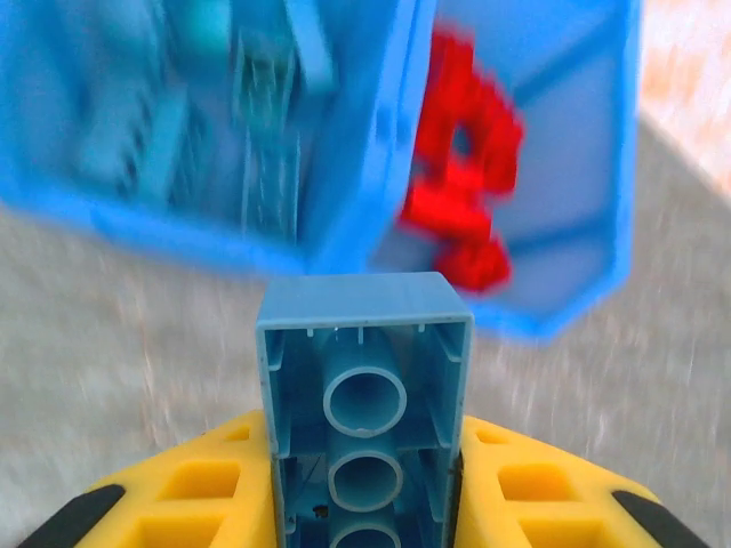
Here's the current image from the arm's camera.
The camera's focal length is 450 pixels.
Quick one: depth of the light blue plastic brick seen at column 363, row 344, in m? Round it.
From the viewpoint of this photo, the light blue plastic brick seen at column 363, row 344 is 0.07 meters away.
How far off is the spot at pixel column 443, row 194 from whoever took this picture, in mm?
The camera is separated from the spot at pixel column 443, row 194 by 299 millimeters.
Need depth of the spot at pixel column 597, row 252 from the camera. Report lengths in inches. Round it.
Seen from the camera, the spot at pixel column 597, row 252 lies at a depth of 10 inches.
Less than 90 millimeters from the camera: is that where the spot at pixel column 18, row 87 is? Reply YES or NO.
NO
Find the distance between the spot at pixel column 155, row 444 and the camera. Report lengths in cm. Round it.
The z-distance from the camera to the spot at pixel column 155, row 444 is 25 centimeters.
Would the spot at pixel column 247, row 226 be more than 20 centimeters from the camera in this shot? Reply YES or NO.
YES
